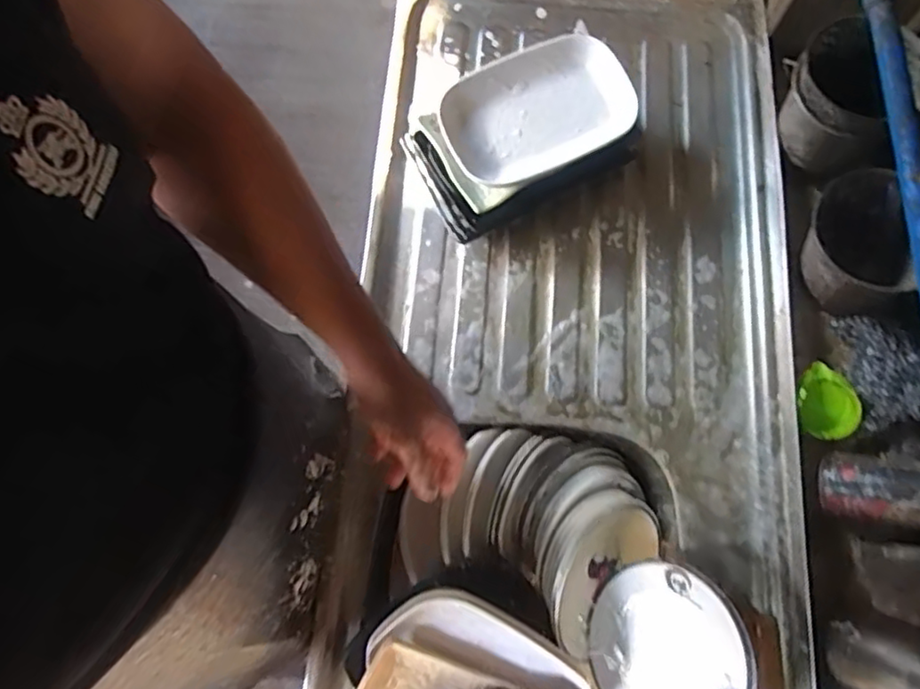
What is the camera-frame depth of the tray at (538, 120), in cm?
76.9
